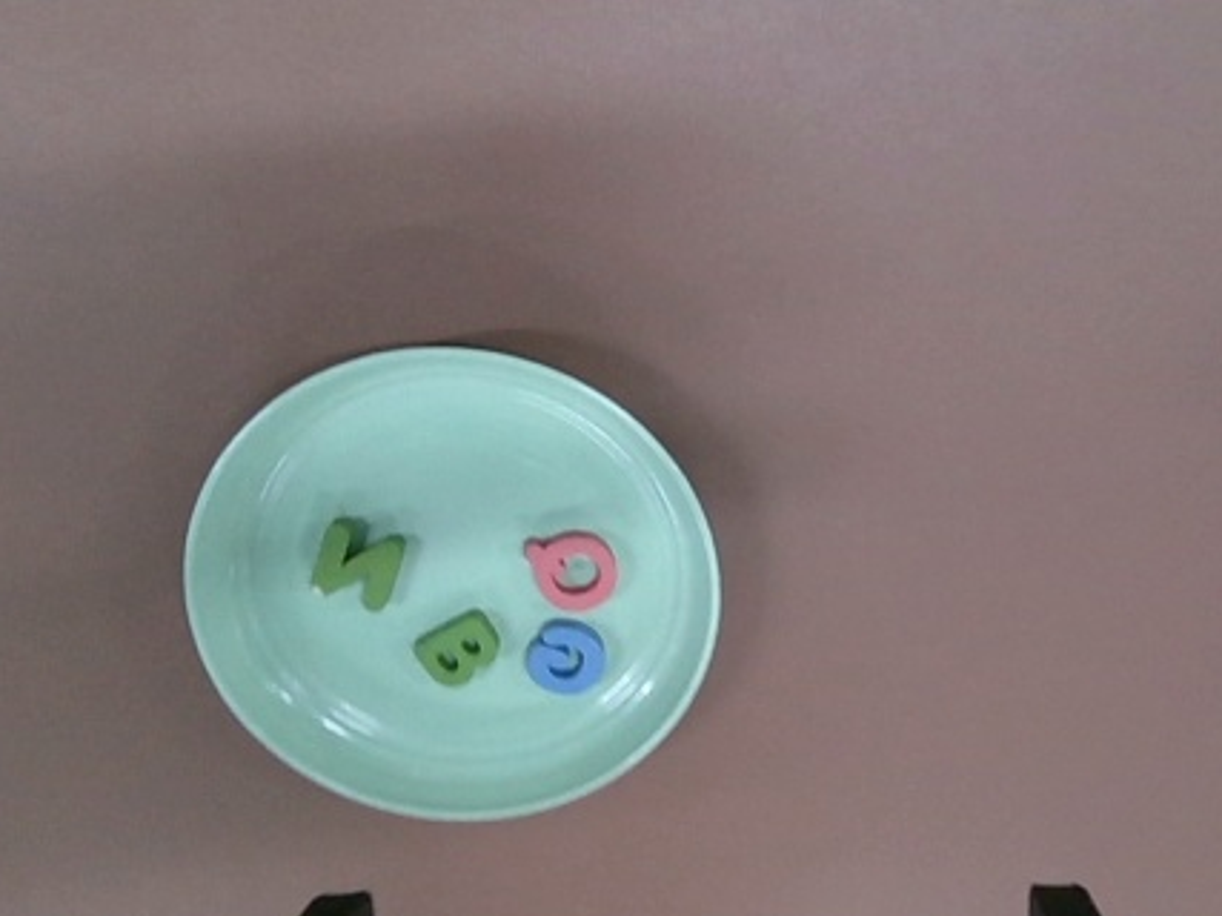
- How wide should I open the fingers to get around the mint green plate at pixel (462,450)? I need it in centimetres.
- 19.5 cm
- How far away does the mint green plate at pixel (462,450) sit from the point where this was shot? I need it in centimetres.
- 42.1 cm
